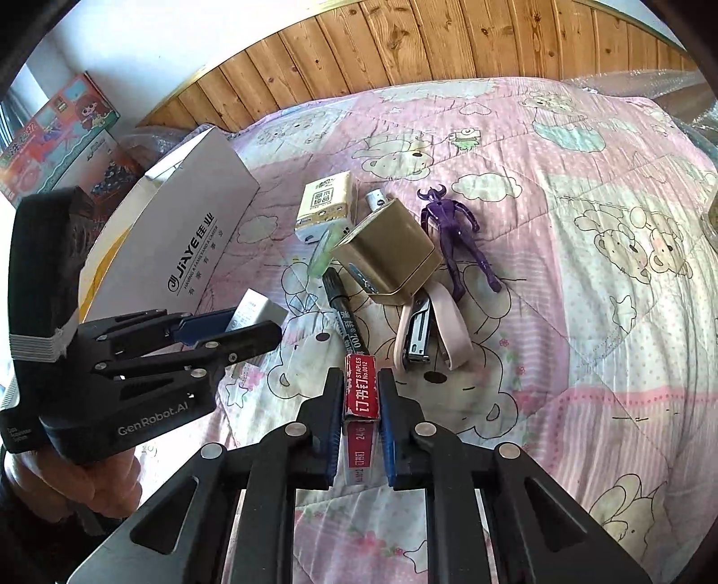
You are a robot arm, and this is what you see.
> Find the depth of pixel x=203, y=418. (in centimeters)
Roughly 20 cm from the viewpoint.
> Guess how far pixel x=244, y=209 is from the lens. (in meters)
Depth: 0.34 m.
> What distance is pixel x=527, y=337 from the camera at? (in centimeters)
15 cm or so.
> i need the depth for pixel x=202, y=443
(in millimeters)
193 mm, roughly.
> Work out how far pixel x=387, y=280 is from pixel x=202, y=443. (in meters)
The distance is about 0.21 m.
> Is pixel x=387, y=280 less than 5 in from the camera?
no
